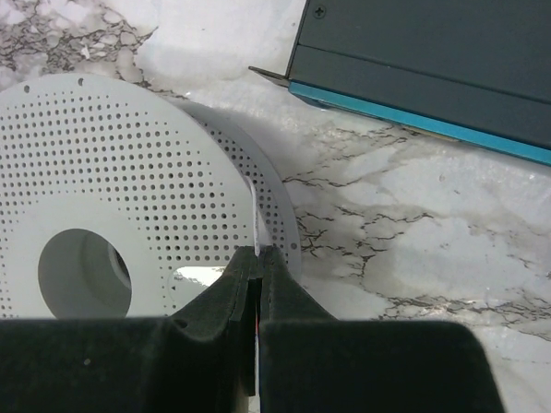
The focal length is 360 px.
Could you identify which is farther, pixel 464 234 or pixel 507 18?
pixel 464 234

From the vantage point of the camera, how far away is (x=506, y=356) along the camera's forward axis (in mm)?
186

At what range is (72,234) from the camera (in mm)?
183

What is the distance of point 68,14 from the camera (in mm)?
244

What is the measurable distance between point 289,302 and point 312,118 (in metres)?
0.138

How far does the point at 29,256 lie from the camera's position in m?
0.184

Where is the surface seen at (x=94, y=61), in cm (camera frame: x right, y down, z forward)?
(-12.2, -9.8, 24.3)

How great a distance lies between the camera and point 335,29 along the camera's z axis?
0.494 ft

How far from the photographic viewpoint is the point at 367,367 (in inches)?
1.22

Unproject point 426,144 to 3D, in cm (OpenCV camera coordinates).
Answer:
(7.8, -3.2, 18.6)

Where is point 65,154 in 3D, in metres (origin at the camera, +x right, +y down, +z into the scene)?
(-0.098, -0.024, 0.168)

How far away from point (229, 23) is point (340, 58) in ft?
0.300

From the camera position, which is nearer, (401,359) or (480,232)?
(401,359)

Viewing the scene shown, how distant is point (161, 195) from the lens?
0.160 m

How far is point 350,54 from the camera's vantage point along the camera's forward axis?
0.494ft

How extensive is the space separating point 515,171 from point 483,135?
0.169 feet

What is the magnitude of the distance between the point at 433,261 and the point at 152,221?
144 millimetres

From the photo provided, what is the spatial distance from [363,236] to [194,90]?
13.4 cm

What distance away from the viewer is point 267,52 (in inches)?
8.08

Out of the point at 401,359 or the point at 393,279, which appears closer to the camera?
the point at 401,359

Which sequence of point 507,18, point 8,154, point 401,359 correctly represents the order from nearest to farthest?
1. point 401,359
2. point 507,18
3. point 8,154

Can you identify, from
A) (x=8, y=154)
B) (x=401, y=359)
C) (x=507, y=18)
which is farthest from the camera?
(x=8, y=154)
